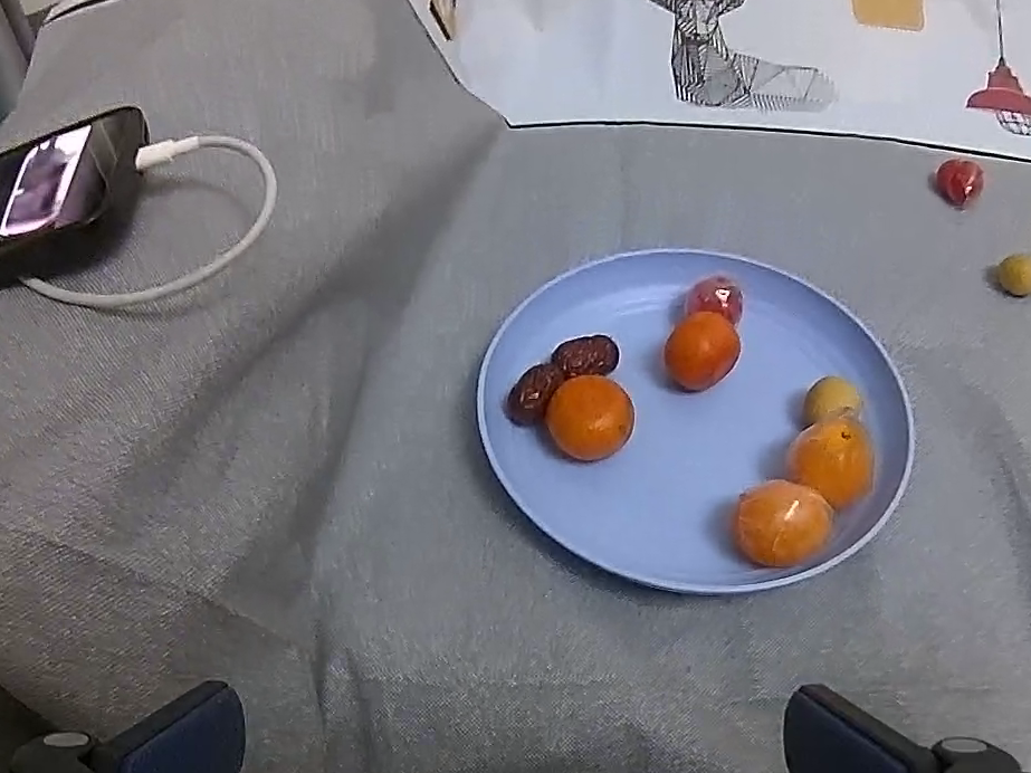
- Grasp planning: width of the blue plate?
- roughly 20.0 centimeters
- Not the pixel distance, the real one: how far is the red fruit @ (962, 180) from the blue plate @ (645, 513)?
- It comes to 33.3 centimeters.
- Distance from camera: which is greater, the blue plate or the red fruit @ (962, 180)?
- The red fruit is deeper.
